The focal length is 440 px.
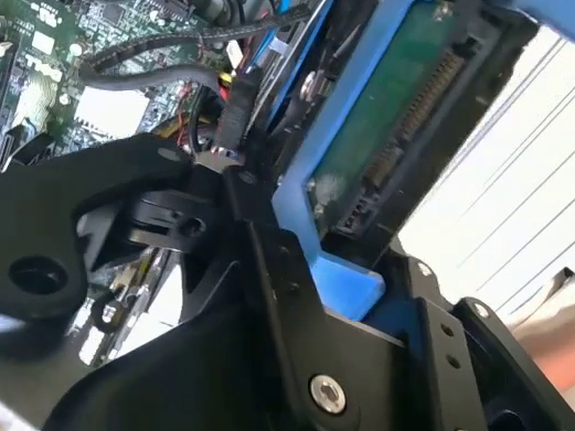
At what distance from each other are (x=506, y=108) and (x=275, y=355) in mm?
351

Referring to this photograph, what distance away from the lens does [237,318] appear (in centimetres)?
8.1

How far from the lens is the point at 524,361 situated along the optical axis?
0.335ft

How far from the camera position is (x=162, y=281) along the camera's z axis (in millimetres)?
252

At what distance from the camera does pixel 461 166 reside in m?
0.381

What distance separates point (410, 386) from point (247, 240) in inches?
1.71

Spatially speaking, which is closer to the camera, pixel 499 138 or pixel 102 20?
pixel 102 20

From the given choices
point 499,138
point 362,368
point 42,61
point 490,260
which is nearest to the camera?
point 362,368

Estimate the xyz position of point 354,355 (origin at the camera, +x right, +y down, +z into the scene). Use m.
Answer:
(0.013, 0.028, 0.087)

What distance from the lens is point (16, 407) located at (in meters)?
0.059

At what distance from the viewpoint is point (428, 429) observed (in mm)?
72

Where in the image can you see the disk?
(387, 122)

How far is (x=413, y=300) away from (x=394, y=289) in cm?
1.1

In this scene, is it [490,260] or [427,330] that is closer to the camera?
[427,330]

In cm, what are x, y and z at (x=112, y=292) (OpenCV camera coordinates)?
(-16.2, 7.1, 41.0)

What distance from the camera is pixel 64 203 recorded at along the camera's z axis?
7.9 cm

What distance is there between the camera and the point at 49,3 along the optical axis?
29.9cm

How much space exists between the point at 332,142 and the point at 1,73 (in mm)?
303
